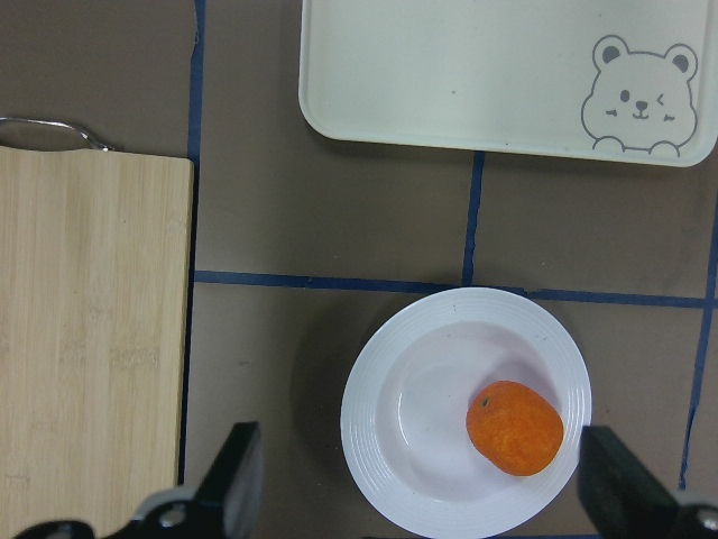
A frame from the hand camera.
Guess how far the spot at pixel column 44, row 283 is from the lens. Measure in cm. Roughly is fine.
41 cm

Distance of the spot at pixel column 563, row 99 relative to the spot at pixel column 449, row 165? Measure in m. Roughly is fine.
0.12 m

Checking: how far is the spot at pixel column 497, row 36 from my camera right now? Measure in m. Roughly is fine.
0.44 m

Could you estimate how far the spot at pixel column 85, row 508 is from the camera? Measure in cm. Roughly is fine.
43 cm

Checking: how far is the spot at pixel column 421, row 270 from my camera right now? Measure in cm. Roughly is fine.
46 cm

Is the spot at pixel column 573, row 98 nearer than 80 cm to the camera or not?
Yep

